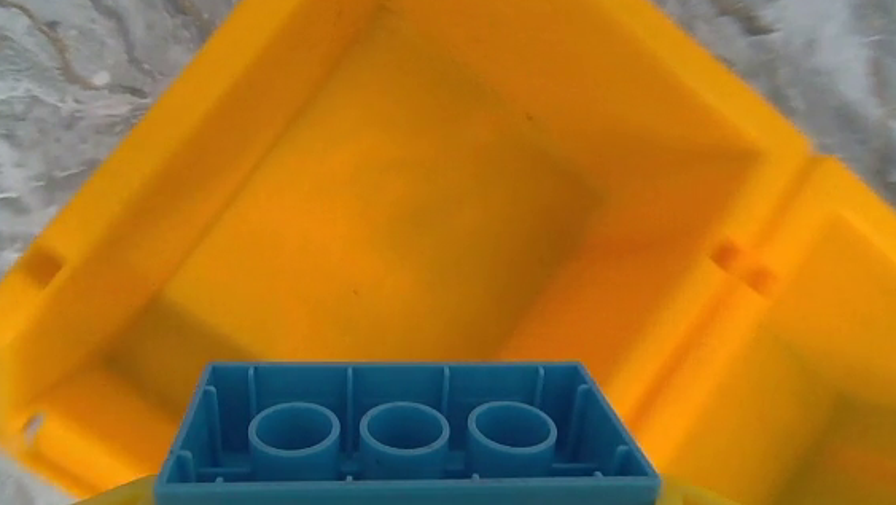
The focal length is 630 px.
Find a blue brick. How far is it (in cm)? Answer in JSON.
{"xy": [346, 485], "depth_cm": 7.0}
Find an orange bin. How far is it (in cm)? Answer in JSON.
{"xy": [444, 147], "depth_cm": 20.6}
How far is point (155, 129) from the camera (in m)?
0.12
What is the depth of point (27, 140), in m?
0.19
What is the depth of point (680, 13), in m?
0.22
